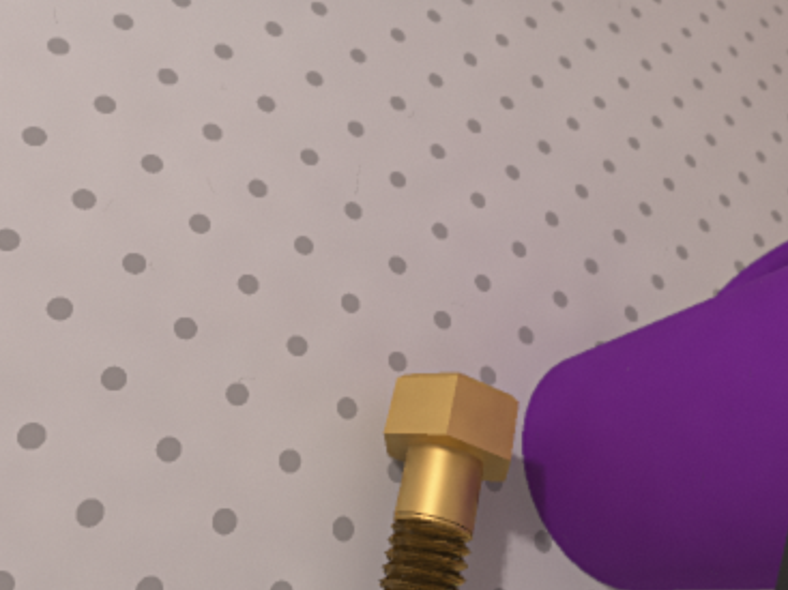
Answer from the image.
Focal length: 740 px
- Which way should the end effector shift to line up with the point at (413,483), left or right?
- Right, that's it.
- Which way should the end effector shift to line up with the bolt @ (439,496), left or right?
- Right, that's it.
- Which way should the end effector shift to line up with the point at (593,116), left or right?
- Right, that's it.
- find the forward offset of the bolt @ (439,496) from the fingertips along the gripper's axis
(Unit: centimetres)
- Looks like 7.7 centimetres.
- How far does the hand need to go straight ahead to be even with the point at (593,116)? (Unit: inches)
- About 8.8 inches, forward only.
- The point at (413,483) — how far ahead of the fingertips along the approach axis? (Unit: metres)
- About 0.082 metres.
